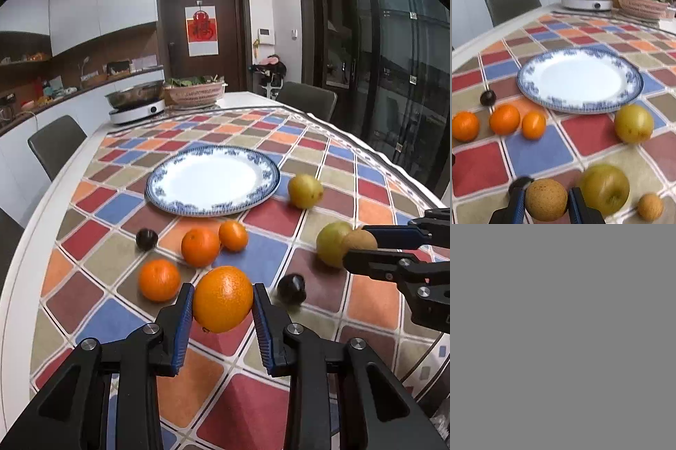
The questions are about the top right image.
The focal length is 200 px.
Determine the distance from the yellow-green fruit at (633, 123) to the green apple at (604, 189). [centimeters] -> 9.0 centimeters
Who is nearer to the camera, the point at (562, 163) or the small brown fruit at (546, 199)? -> The small brown fruit at (546, 199)
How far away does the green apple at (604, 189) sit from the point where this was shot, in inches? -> 5.7 inches
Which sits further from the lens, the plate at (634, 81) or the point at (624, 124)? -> The plate at (634, 81)
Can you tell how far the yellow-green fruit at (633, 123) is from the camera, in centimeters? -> 20.7 centimeters
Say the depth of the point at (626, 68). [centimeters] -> 36.0 centimeters
